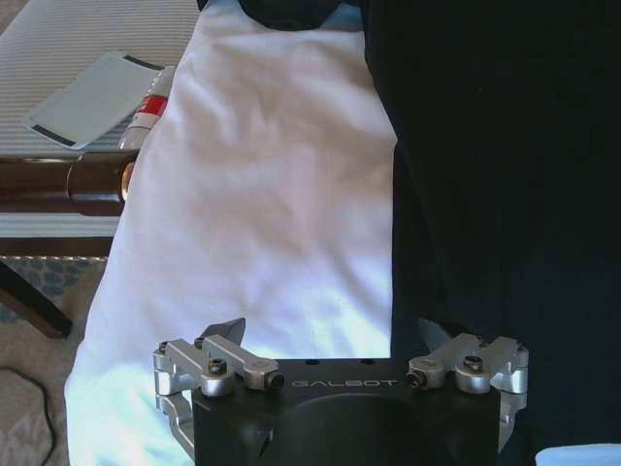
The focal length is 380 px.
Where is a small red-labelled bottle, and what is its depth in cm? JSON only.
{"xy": [147, 108], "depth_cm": 47.7}
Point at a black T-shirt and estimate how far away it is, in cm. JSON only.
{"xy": [484, 174], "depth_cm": 24.9}
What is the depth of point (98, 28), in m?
0.680
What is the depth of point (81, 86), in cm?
58.4
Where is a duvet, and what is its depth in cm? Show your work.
Position in the image: (261, 193)
Endpoints: (117, 232), (391, 237)
Size in pixels = √((391 − 117)² + (237 − 232)²) = 274 px
Actual size ≈ 19.4 cm
Distance from the camera = focal length × actual size / size in pixels = 380 × 19.4 / 274 = 26.9 cm
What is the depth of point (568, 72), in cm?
27.7
